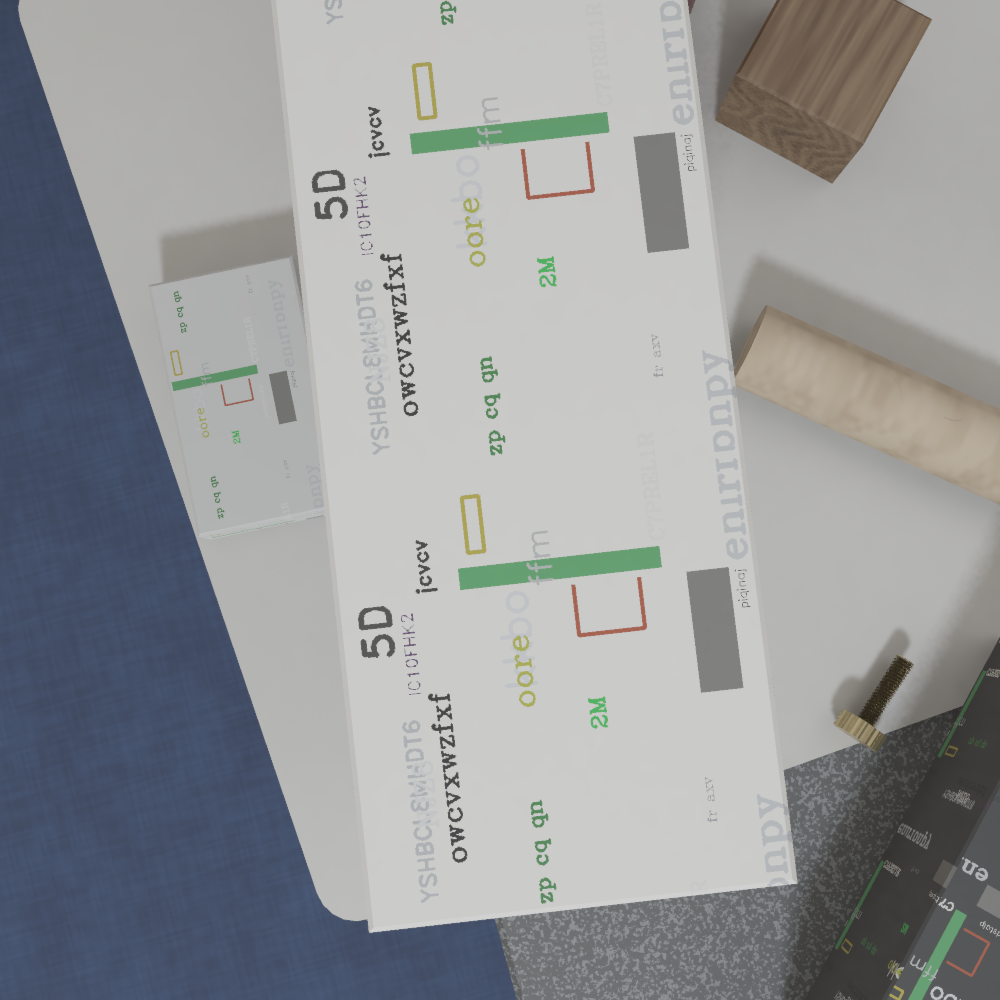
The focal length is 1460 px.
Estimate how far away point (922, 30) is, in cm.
39.6
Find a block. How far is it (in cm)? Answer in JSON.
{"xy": [821, 78], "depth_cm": 39.5}
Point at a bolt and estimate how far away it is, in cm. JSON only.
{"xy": [874, 707], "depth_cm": 41.3}
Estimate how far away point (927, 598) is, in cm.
42.5
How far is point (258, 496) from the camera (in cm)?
40.7
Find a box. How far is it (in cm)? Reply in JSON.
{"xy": [529, 457], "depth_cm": 20.6}
